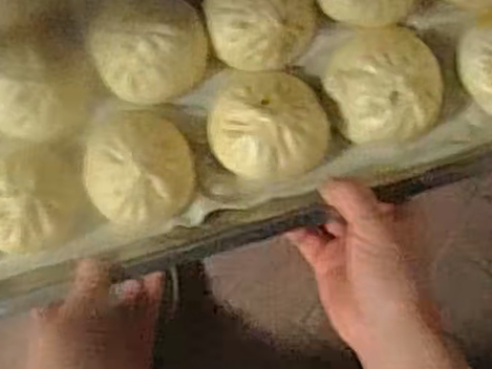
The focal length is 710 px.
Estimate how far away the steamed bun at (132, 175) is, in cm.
51.5
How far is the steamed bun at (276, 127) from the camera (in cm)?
51.5
